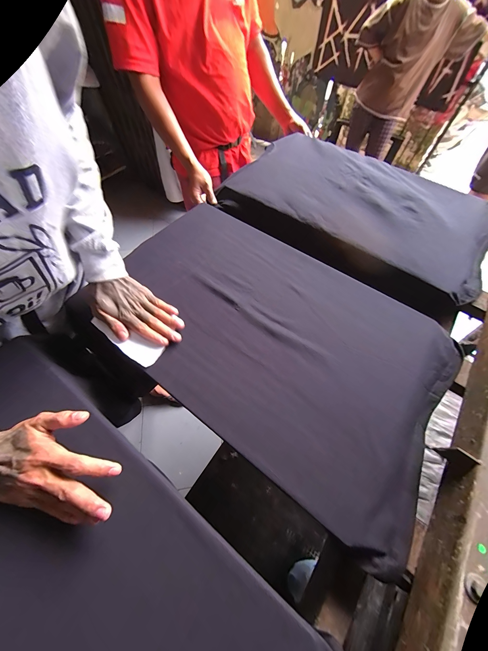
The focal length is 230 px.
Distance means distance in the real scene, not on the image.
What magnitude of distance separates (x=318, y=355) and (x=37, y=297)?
43.1 cm

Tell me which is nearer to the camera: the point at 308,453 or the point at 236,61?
the point at 308,453

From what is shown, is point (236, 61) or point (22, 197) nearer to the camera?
point (22, 197)

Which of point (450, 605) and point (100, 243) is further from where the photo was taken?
point (100, 243)

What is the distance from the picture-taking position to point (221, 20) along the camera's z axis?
1.912 ft

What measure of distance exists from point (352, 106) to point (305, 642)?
2.68 meters

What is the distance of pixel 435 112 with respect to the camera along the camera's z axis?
1613 millimetres

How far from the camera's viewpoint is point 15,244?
0.22 m

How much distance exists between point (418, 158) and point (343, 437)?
270.1 centimetres

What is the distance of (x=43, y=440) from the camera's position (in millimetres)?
296

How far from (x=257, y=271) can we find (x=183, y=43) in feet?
2.04

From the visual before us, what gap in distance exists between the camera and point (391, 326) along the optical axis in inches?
16.82

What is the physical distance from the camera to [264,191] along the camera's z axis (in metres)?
0.62

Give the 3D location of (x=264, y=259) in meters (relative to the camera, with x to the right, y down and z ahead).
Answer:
(0.046, -0.146, 0.508)

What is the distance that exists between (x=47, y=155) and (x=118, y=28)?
2.028 feet

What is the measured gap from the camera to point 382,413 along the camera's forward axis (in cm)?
37.0

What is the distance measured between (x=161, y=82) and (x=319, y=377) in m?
0.84

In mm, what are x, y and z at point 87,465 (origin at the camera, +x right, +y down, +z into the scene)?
(-194, 173, 285)

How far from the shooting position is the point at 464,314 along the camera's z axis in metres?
0.51

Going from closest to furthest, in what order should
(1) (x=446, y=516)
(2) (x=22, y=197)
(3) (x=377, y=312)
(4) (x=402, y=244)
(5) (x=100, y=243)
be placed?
(2) (x=22, y=197), (1) (x=446, y=516), (5) (x=100, y=243), (3) (x=377, y=312), (4) (x=402, y=244)

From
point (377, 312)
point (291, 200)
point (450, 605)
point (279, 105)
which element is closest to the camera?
point (450, 605)

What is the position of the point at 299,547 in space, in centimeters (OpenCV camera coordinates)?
(15.5, 62.1, 64.4)

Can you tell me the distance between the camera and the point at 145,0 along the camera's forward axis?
51.2cm
